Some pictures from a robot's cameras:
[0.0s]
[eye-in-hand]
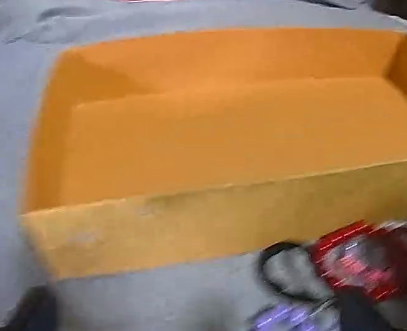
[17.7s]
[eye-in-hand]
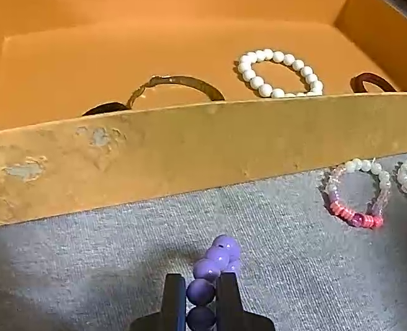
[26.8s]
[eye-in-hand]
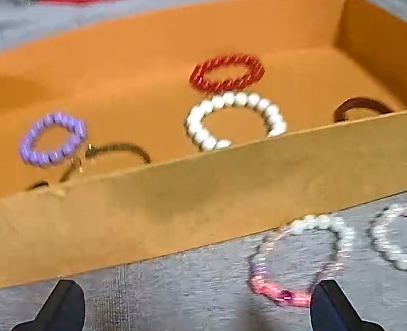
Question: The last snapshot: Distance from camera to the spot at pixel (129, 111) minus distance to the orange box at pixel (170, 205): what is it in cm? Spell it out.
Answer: thirteen centimetres

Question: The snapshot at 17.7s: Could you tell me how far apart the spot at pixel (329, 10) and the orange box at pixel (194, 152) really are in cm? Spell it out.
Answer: thirty centimetres

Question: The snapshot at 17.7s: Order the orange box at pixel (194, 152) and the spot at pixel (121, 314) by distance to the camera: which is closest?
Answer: the spot at pixel (121, 314)

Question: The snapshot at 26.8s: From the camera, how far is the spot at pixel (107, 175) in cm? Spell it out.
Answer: fifteen centimetres

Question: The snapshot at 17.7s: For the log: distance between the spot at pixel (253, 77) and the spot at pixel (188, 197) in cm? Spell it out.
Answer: eleven centimetres

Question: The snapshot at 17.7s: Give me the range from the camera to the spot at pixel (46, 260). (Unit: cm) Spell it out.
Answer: seventeen centimetres

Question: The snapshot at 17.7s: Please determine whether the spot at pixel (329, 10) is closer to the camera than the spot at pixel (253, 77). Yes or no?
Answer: no

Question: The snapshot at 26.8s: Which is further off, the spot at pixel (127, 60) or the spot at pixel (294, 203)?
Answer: the spot at pixel (127, 60)

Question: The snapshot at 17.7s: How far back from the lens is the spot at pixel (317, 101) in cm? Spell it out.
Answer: eighteen centimetres

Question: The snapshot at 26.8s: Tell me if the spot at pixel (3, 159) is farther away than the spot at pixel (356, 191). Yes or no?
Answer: yes

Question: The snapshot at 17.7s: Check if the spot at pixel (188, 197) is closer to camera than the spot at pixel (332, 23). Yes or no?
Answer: yes

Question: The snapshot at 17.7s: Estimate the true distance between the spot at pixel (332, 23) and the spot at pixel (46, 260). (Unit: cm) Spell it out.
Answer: thirty-nine centimetres

